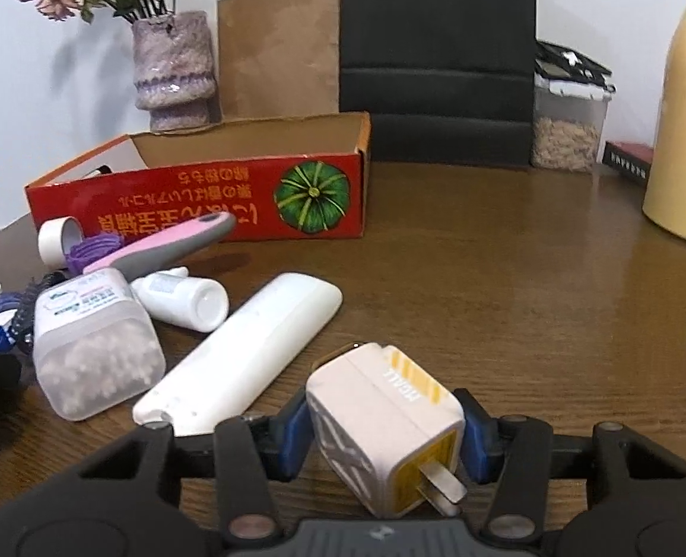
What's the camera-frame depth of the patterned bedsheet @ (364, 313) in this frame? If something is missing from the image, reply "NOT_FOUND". NOT_FOUND
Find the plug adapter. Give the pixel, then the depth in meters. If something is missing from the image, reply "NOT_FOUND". (383, 417), 0.110m
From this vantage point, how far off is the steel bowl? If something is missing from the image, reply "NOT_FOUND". NOT_FOUND
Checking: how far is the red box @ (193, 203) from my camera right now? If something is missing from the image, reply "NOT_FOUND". 0.344m
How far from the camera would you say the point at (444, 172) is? 0.522m
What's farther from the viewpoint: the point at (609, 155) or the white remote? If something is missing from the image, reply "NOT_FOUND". the point at (609, 155)
